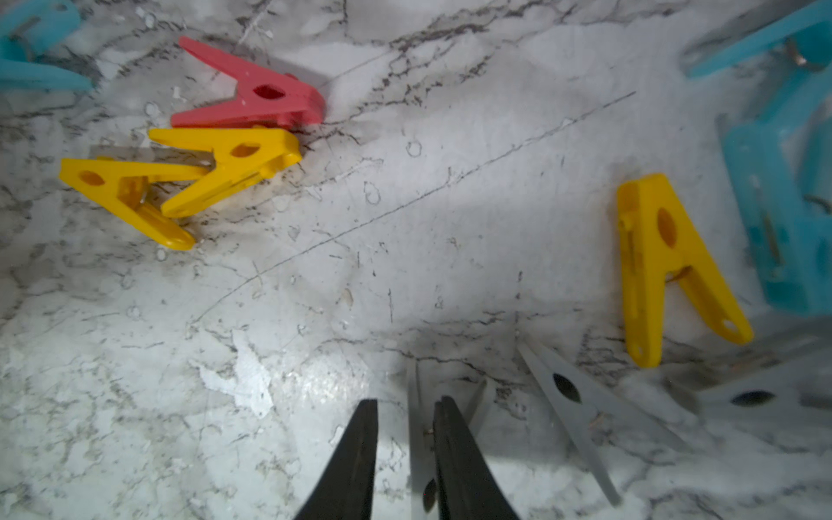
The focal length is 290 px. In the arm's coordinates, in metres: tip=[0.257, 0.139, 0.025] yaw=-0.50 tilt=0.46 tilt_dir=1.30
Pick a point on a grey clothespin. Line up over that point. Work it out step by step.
Grey clothespin: at (417, 401)
Where the gripper would land: (411, 395)
Offset right in the image ≈ 0.002 m
Offset up in the image ≈ -0.001 m
Image right, in the arm's axes = (cos(yaw), sin(yaw)) = (cos(-0.50), sin(-0.50)) = (0.878, -0.479)
Image up, in the arm's axes = (-sin(yaw), cos(yaw)) = (0.479, 0.878)
Move = offset right * image right + offset up * image up = 0.002 * (0.878, -0.479) + (-0.001) * (0.479, 0.878) = (0.001, -0.002) m
New position = tip + move = (0.257, 0.139) + (0.001, -0.002) = (0.258, 0.137) m
Length of the move = sqrt(0.001^2 + (-0.002)^2) = 0.002 m
Lined up already (within 0.02 m)? 0.002 < 0.02, so yes
